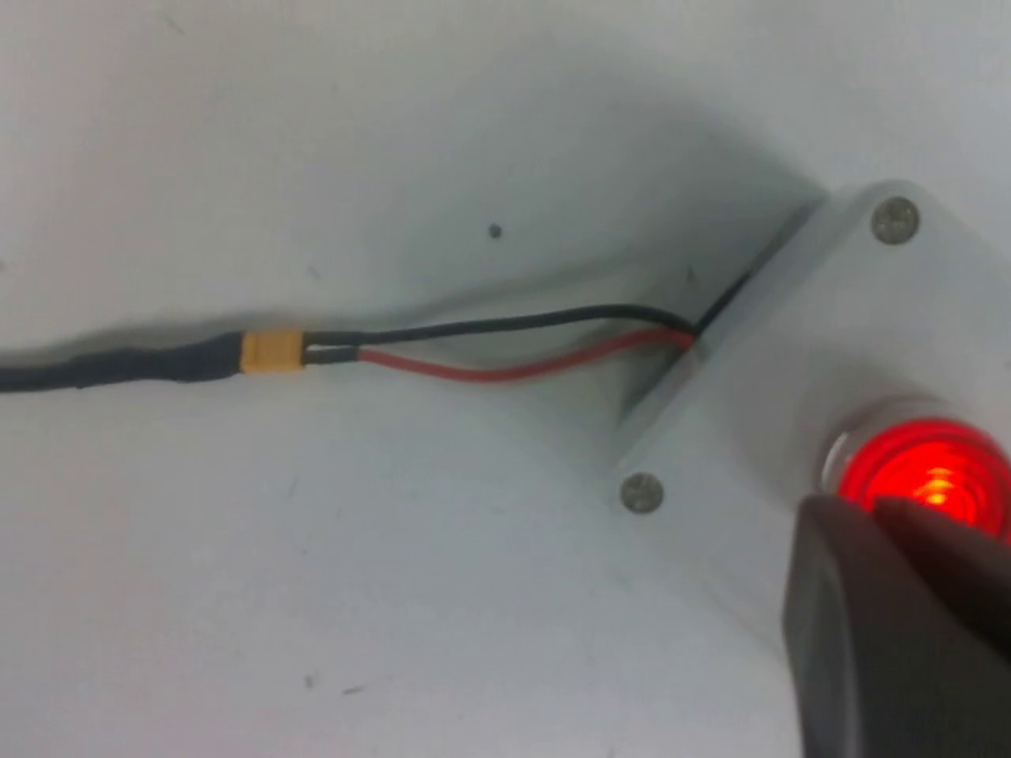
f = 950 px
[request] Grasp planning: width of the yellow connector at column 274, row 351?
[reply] 0.4 inches
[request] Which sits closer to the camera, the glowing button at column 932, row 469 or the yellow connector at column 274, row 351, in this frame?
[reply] the glowing button
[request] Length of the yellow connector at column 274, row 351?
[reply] 0.6 inches
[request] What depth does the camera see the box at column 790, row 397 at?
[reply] 6.3 inches
